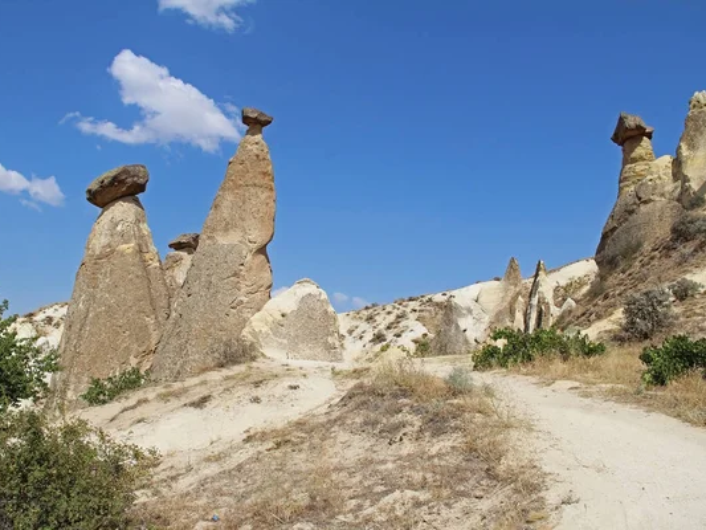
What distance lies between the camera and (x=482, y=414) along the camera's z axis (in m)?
7.71

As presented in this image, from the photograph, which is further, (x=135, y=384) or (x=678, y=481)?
(x=135, y=384)

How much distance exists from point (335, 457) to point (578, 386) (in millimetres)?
3933

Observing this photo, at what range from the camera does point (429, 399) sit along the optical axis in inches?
331

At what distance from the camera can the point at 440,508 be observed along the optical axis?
566cm

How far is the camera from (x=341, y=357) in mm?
14819

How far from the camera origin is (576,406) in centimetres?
842

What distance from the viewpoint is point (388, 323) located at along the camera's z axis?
32.8 metres

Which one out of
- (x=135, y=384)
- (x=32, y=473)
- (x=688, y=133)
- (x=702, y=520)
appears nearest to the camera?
(x=702, y=520)

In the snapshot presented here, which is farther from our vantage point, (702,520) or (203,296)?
(203,296)

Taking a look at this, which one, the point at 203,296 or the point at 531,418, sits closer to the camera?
the point at 531,418

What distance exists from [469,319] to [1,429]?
578 inches

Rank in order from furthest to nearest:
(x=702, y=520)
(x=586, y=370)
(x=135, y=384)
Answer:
(x=135, y=384)
(x=586, y=370)
(x=702, y=520)

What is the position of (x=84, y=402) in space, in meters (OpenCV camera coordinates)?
(-5.35, 2.73, 13.82)

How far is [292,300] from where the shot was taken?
1452 cm

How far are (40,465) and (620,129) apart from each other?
21955 mm

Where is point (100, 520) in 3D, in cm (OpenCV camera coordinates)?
(-218, 219, 598)

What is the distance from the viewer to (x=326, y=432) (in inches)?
328

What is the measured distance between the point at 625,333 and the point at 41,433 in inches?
428

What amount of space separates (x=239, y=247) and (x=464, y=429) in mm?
8431

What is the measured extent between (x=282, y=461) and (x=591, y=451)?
318 centimetres

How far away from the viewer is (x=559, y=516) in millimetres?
5063

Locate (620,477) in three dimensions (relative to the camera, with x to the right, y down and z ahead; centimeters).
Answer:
(212, 168, 561)
